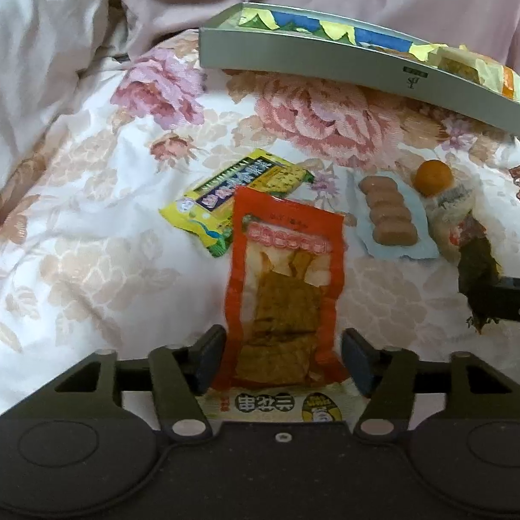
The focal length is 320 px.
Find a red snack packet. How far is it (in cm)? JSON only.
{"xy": [285, 283], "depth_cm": 17.8}
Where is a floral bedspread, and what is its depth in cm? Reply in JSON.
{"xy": [71, 265], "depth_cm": 15.7}
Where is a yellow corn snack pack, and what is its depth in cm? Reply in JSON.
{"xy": [202, 211], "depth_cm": 20.4}
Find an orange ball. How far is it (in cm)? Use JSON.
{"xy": [433, 178], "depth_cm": 25.5}
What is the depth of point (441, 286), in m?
0.21
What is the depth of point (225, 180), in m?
0.22
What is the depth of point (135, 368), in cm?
8.6
